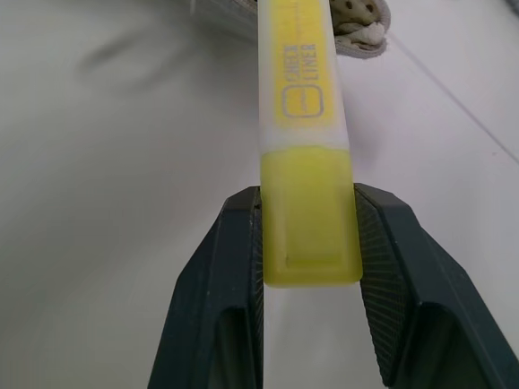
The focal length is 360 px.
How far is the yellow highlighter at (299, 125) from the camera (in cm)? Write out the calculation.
Actual size ≈ 2.4 cm
Opposite edges: (260, 127), (345, 123)
Size in pixels = √((345 - 260)² + (127 - 123)²) = 85 px
Depth = focal length · actual size / size in pixels = 360 · 2.4 / 85 = 10.2 cm
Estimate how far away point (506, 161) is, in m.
0.302
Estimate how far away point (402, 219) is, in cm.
7.1
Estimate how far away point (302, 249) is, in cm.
8.3
